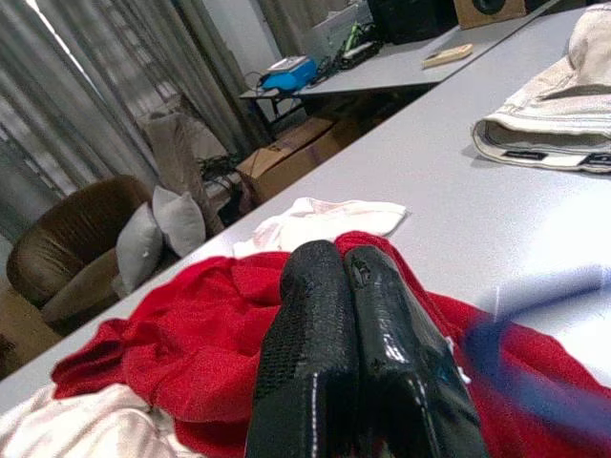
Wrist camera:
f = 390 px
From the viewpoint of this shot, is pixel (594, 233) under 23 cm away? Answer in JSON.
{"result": false}
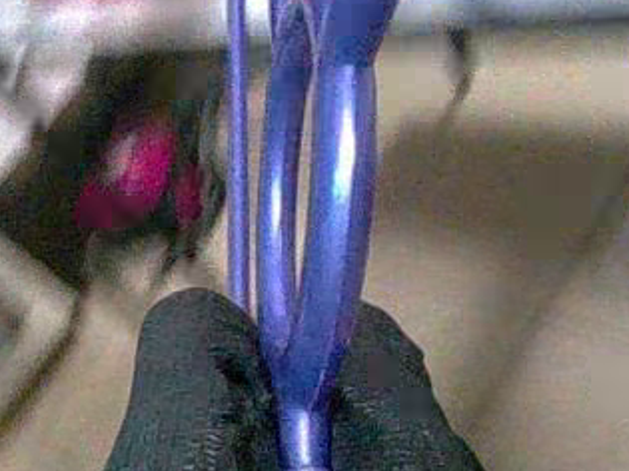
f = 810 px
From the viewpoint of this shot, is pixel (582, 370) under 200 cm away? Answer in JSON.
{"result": true}
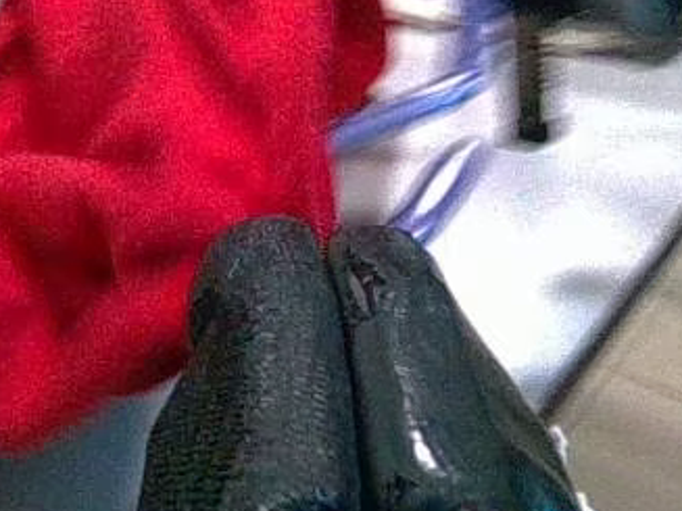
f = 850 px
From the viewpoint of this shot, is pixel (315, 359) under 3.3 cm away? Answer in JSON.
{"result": false}
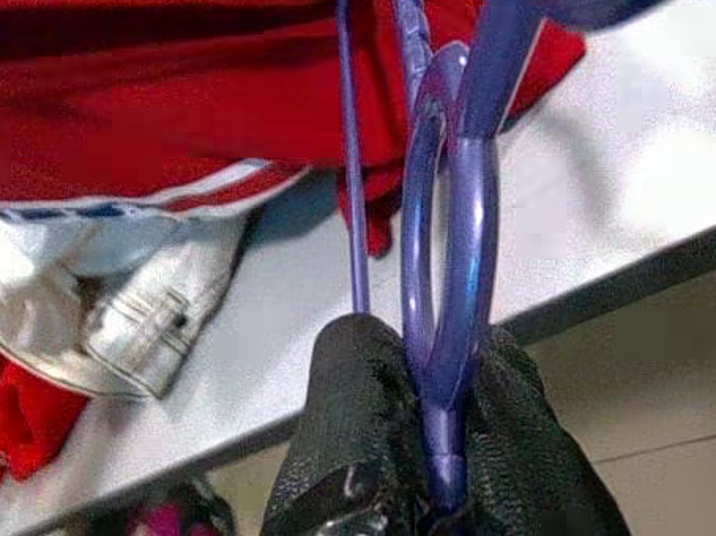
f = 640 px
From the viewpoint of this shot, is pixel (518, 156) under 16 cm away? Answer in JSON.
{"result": false}
